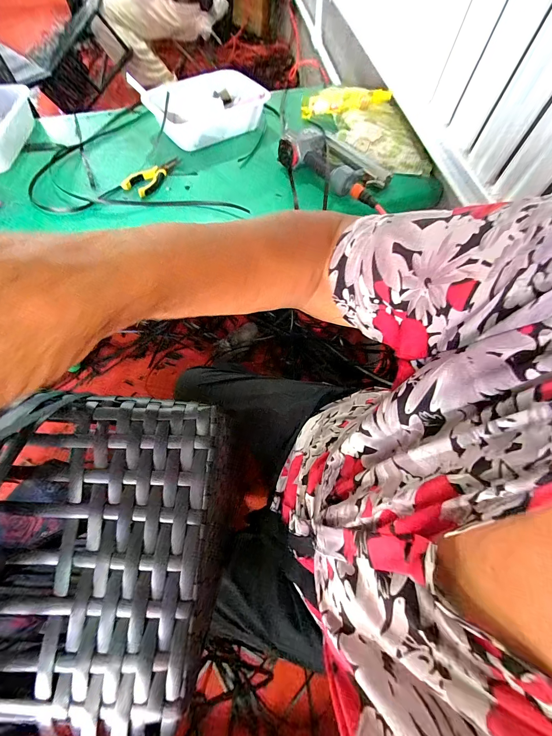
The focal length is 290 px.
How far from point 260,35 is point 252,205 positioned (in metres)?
2.31

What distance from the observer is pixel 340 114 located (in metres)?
0.73

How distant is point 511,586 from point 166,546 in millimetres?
190

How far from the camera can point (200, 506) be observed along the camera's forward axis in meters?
0.20

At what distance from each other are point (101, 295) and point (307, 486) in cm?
34.4

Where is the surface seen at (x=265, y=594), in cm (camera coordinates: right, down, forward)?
(-1.4, 29.4, 37.0)

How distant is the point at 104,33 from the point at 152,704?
7.519 feet

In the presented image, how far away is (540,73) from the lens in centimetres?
41.1

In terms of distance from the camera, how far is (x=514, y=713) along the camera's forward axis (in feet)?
0.42

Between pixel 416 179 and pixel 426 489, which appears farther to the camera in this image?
pixel 416 179

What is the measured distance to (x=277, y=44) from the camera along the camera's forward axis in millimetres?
1912

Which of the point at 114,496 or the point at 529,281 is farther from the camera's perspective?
the point at 114,496

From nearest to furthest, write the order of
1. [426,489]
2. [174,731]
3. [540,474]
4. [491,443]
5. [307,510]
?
[540,474] → [491,443] → [426,489] → [307,510] → [174,731]

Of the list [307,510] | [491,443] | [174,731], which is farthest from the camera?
[174,731]

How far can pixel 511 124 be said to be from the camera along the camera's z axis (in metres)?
0.45

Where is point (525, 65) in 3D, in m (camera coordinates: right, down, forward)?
(0.362, -0.440, 0.415)

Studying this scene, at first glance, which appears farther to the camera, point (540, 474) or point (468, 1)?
point (468, 1)

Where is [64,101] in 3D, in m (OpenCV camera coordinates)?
(-1.148, -1.442, 1.547)

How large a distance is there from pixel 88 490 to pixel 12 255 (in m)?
0.17

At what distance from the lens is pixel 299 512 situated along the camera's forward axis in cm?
36.3

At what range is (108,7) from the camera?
58.95 inches

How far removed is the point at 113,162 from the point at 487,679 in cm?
99.9

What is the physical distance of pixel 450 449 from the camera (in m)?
0.18
